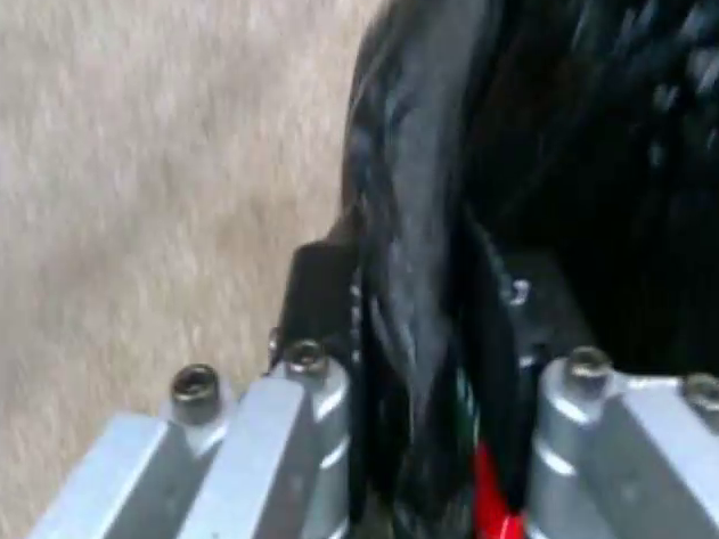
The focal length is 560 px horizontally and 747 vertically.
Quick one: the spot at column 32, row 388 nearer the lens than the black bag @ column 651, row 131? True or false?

false

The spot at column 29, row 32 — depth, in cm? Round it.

Approximately 37 centimetres.

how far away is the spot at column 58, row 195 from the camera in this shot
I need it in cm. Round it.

35 centimetres from the camera.

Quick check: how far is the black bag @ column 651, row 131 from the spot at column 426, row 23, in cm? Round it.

I get 10 centimetres.

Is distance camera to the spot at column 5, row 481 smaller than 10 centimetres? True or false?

false

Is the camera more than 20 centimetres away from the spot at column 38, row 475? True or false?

true

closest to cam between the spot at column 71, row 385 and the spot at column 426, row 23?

The closer one is the spot at column 426, row 23.

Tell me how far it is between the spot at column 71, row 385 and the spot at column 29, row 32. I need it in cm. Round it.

I'd say 18 centimetres.

